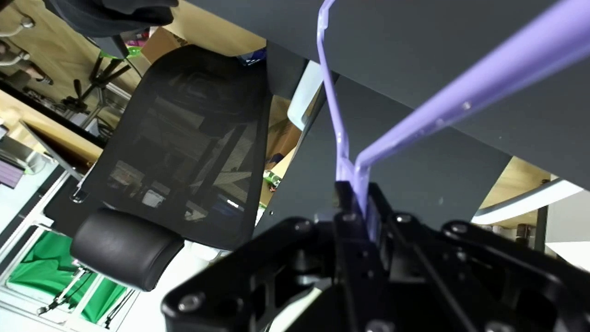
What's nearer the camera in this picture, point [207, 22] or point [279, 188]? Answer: Point [279, 188]
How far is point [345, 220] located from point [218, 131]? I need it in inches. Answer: 32.6 inches
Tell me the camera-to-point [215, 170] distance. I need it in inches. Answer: 34.3 inches
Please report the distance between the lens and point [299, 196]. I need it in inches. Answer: 31.0 inches
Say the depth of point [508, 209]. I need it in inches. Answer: 30.5 inches
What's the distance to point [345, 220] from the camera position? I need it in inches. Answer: 5.0 inches
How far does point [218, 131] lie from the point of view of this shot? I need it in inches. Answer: 36.0 inches
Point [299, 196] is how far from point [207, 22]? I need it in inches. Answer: 22.0 inches
